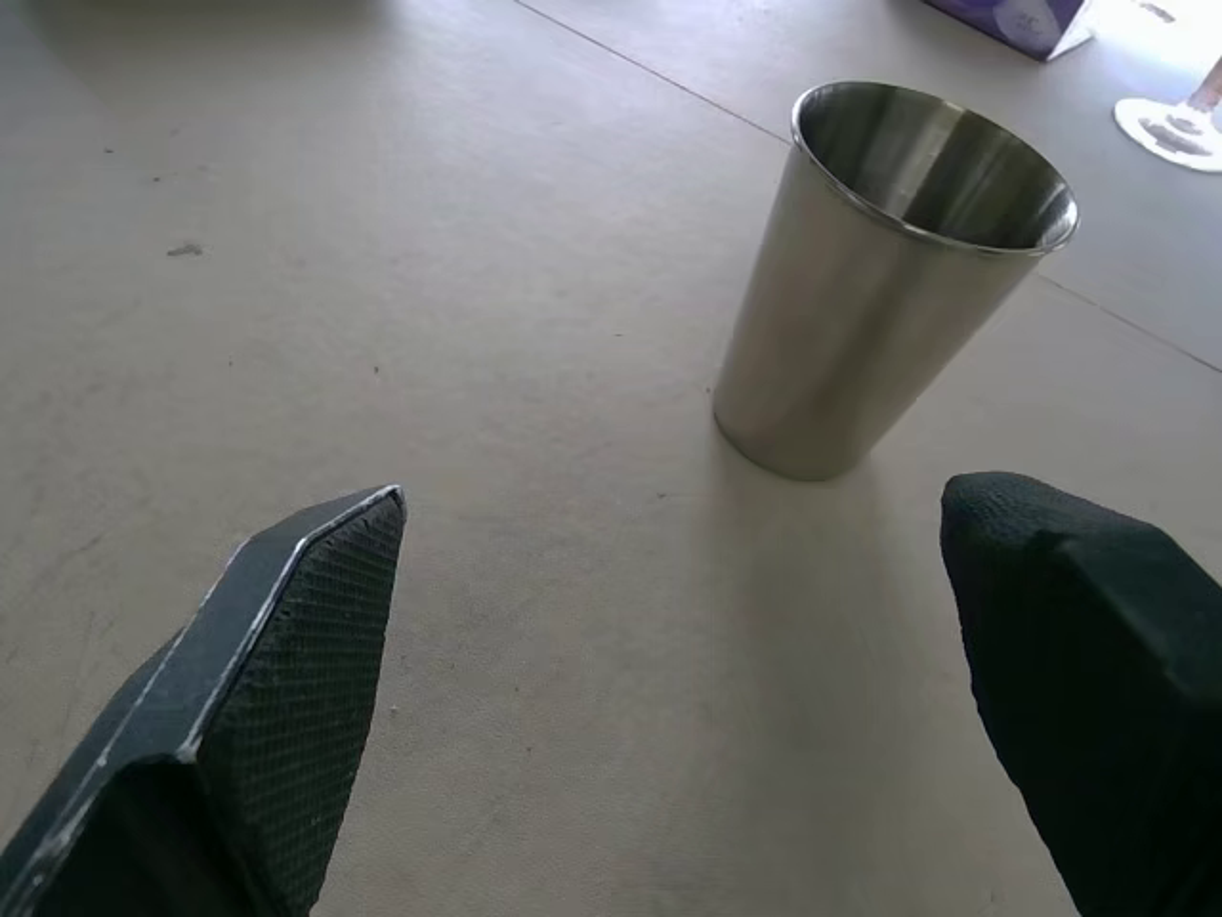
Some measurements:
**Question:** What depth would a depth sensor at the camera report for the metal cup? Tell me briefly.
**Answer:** The depth is 16.6 centimeters.

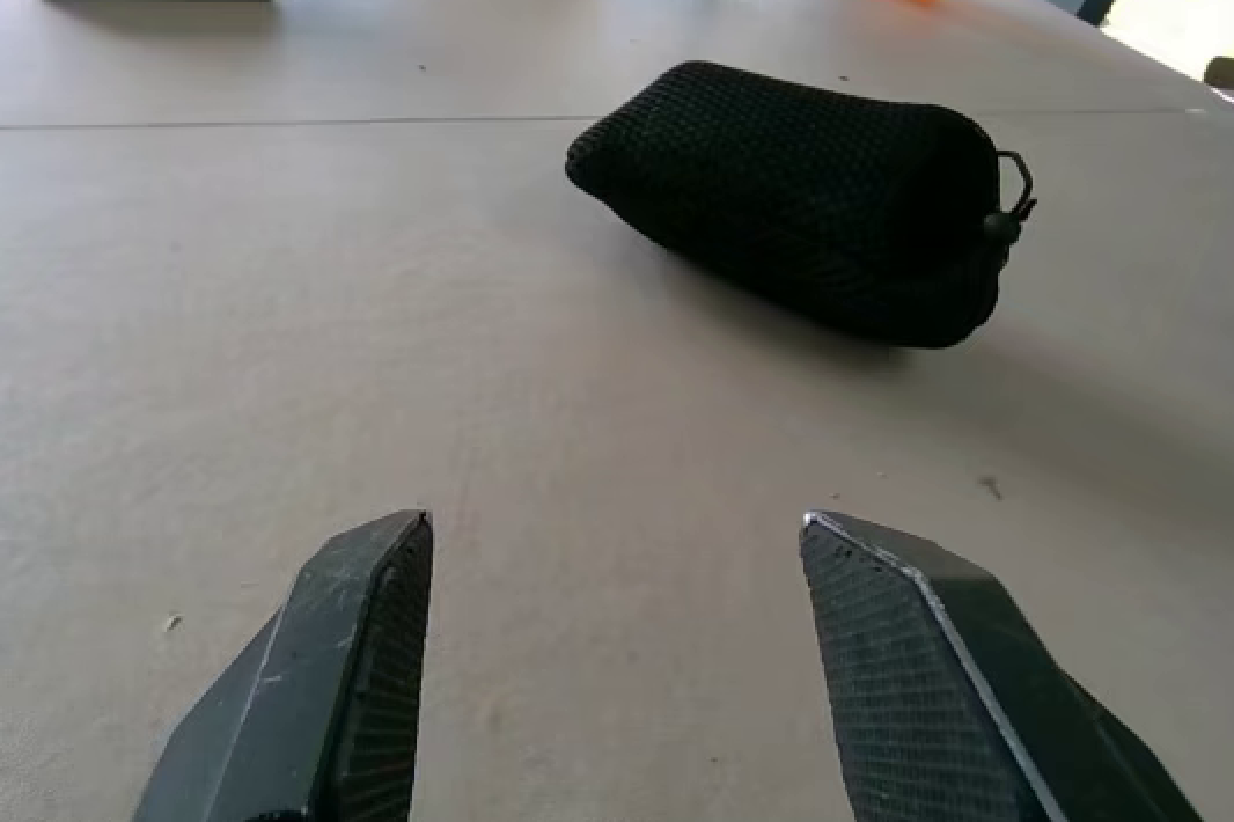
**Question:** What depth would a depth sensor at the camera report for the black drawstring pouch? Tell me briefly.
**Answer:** The depth is 24.0 centimeters.

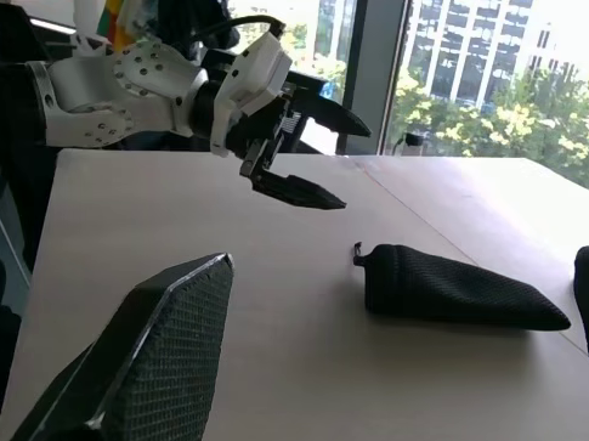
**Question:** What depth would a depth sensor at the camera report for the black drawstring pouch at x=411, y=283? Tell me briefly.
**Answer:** The depth is 36.9 centimeters.

